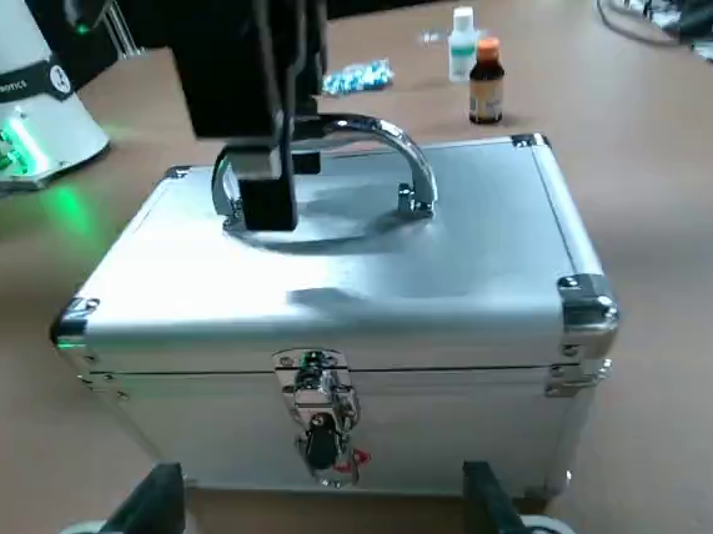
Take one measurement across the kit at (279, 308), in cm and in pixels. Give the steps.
Physical size ≈ 23.7 cm
Endpoints: (69, 303), (617, 317)
Size in pixels = sqrt((617 - 69)^2 + (317 - 303)^2) = 548 px
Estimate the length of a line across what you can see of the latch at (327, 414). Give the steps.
Physical size ≈ 3.1 cm
Endpoints: (297, 423), (358, 406)
Size in pixels = sqrt((358 - 297)^2 + (423 - 406)^2) = 63 px
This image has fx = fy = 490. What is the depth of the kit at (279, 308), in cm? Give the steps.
Distance = focal length * physical size / size in pixels = 490 * 23.7 / 548 = 21.2 cm
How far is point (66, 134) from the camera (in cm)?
71.7
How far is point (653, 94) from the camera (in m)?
0.649
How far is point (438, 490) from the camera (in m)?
0.279
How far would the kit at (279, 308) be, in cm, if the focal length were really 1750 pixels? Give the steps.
Distance = focal length * physical size / size in pixels = 1750 * 23.7 / 548 = 75.7 cm
